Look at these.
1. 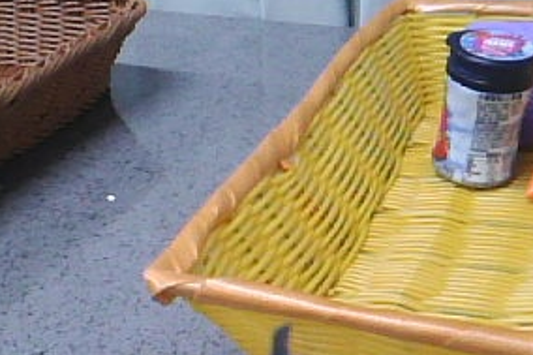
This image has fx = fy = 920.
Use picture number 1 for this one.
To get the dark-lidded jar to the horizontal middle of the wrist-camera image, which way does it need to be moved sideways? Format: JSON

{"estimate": "left"}

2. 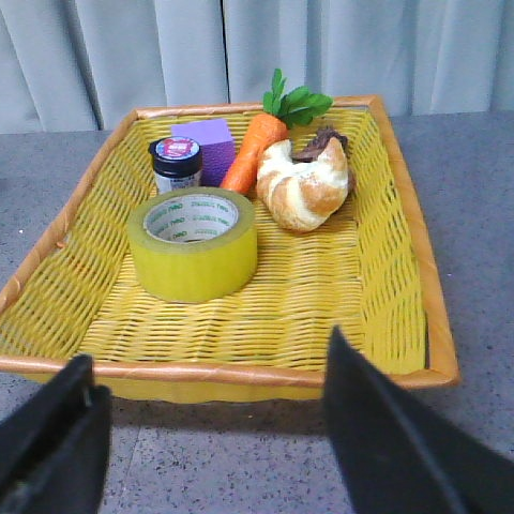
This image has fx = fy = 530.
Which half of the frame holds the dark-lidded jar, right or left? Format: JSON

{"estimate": "left"}

